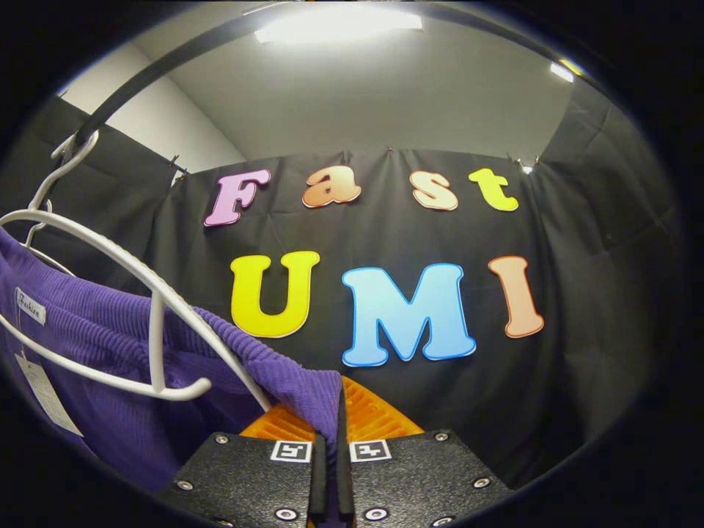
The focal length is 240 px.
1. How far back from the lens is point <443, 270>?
Around 0.623 m
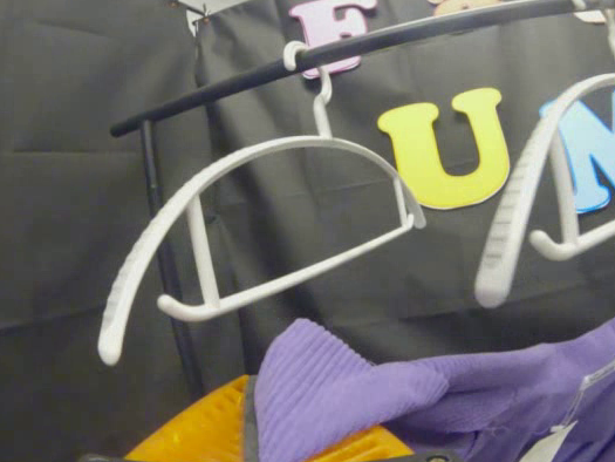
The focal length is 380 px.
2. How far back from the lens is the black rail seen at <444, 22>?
Around 0.229 m
